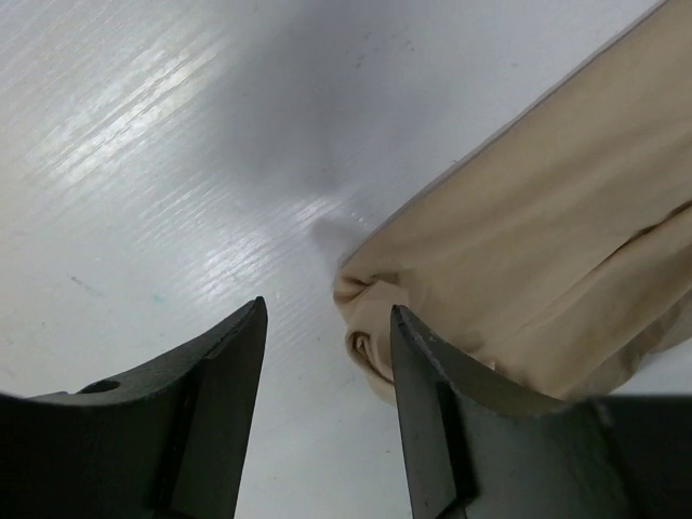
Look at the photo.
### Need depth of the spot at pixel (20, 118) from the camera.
16.4 cm.

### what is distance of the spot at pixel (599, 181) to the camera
22.5 cm.

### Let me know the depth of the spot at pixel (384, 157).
19.9 cm.

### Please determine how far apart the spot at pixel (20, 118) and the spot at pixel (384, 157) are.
15.0 cm.

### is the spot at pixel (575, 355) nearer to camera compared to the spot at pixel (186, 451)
No.

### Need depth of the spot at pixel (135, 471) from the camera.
6.0 cm.

